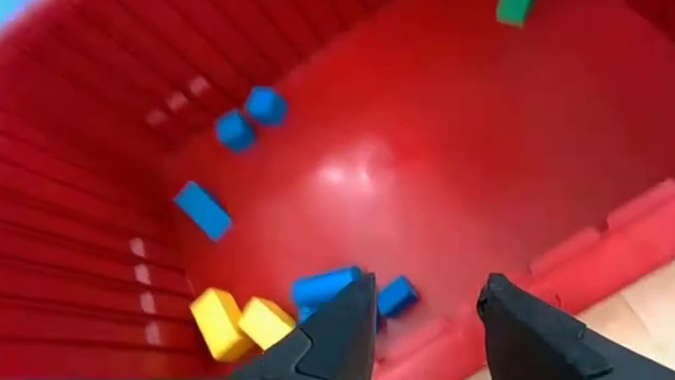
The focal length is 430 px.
If a printer prints this photo starting from its bottom edge, which of the small blue block located at column 264, row 104 or the yellow block located at column 215, row 310 gets printed first?
the yellow block
Scanning the photo bottom row first and moving up, which gets encountered later, the yellow block located at column 215, row 310 or the small blue block located at column 264, row 104?
the small blue block
Hand placement for shoving the small blue block located at column 264, row 104 away from the gripper: left or right side of it, from the camera's view?
right
Should an alarm that triggers when the small blue block located at column 264, row 104 is right of the gripper in the camera view stay silent?
yes
